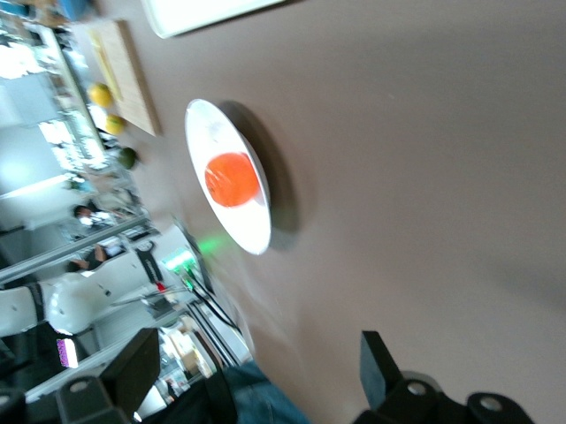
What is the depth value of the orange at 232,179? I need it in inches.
16.1 in

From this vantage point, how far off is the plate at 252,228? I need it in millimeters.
482 mm

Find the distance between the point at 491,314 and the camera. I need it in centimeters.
23.6 cm

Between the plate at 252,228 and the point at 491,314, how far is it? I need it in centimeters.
31.5 cm

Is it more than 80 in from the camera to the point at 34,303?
Nope

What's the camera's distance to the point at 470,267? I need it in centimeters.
23.4 cm

